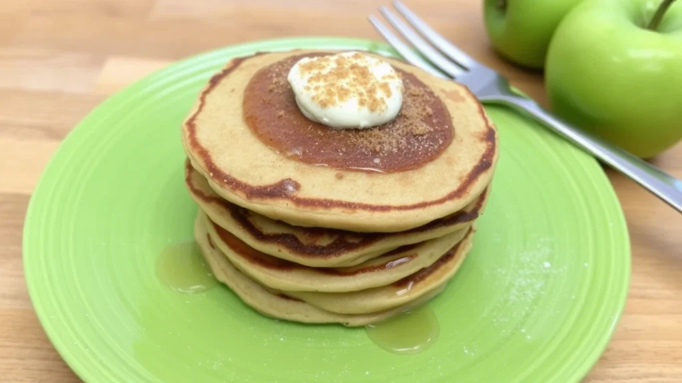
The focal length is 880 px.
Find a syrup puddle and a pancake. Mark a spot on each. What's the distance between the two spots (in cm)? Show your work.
Syrup puddle: pixel (406, 331), depth: about 32.4 cm
Pancake: pixel (340, 159), depth: about 31.1 cm
Offset in the image plane: about 6.8 cm
Depth offset = 32.4 - 31.1 = 1.3 cm
Straight-line distance = sqrt(offset in the image plane^2 + depth offset^2) = sqrt(6.8^2 + 1.3^2) = 6.9 cm
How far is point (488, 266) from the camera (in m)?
0.346
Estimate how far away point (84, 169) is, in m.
0.359
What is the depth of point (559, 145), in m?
0.389
